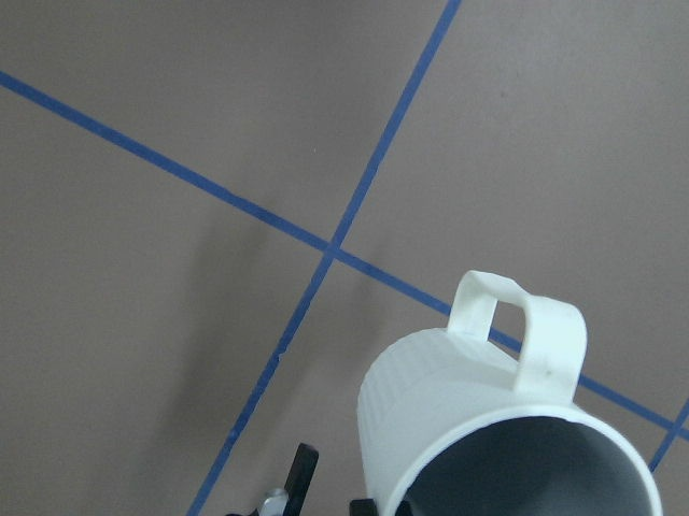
Operator: Tell me the distance from the viewpoint to pixel column 613, row 230.
Robot: 464 mm.
Operator: Distance from camera to the mug at column 484, row 420: does it exceed 310 mm? (yes/no)
Robot: No.
Operator: What's the spatial distance between the mug at column 484, row 420 and pixel column 101, row 495?
Robot: 425 mm.
Operator: what is distance of pixel column 417, row 483 to the camera
Robot: 215 mm.
Operator: From the camera, how far is pixel column 101, row 495?
Robot: 438 mm.
